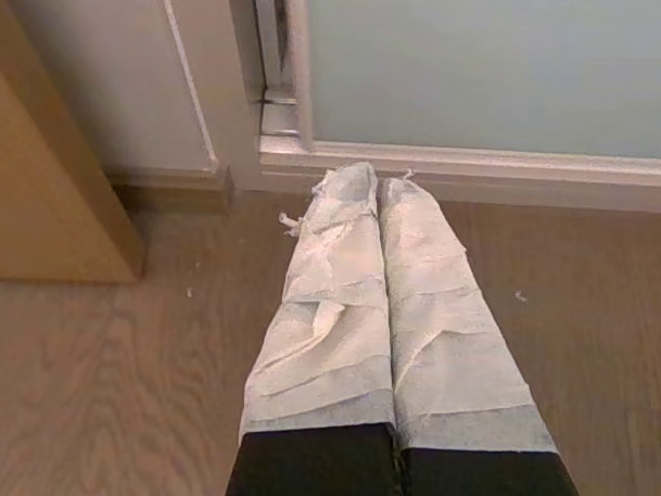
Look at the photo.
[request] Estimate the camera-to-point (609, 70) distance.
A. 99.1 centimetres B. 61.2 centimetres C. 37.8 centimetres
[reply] B
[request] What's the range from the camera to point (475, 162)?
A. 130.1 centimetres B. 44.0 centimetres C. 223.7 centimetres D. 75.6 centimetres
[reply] D
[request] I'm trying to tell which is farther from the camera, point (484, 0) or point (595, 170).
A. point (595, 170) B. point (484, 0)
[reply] A
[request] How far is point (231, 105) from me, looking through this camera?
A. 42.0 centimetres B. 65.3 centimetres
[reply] B
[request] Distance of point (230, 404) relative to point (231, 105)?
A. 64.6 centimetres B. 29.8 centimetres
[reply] B
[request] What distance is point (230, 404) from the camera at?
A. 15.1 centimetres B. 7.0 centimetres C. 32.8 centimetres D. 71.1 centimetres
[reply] D
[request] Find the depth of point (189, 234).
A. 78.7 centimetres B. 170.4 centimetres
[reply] A
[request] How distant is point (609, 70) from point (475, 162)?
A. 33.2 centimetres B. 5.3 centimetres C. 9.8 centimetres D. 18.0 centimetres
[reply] D
